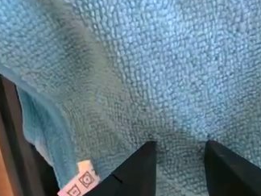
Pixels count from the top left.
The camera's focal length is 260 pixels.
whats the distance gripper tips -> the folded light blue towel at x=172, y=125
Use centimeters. 1.4 cm
